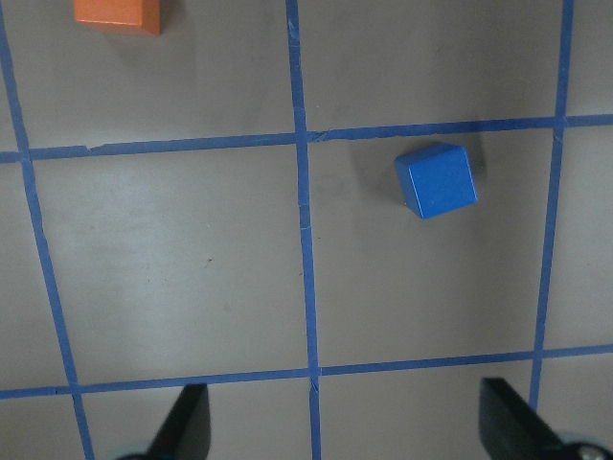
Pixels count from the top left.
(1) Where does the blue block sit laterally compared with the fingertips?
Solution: 9.0 cm right
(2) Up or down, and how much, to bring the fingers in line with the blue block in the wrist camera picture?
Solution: 7.8 cm up
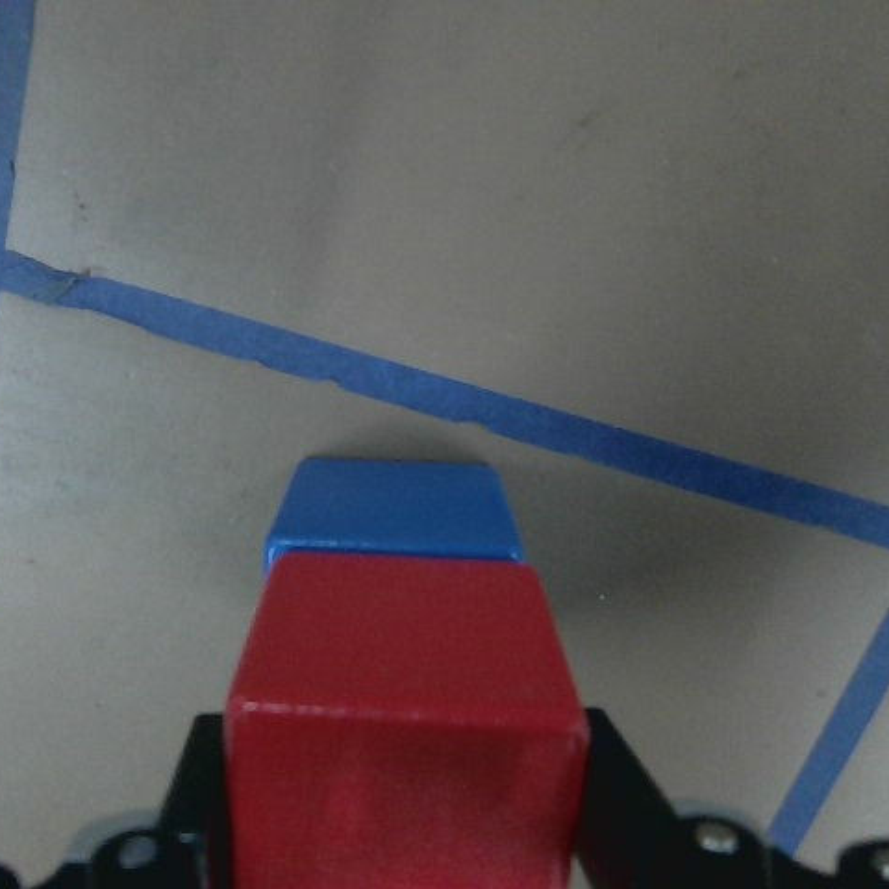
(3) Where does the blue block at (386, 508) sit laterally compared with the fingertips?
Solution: 0.1 cm left
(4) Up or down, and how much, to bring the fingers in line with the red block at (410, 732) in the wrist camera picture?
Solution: 2.2 cm up
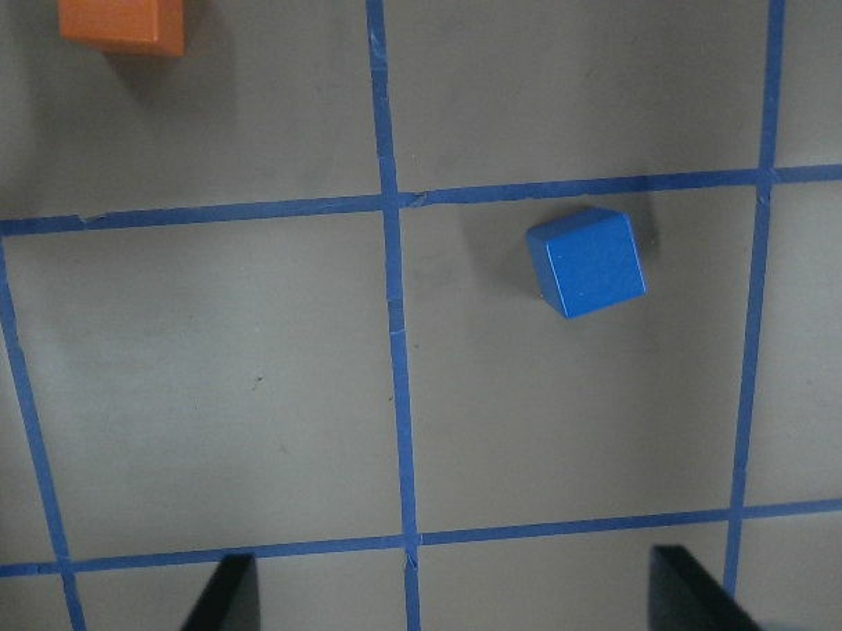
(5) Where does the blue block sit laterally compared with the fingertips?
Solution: 9.0 cm right
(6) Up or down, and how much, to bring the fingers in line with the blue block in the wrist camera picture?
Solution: 7.8 cm up
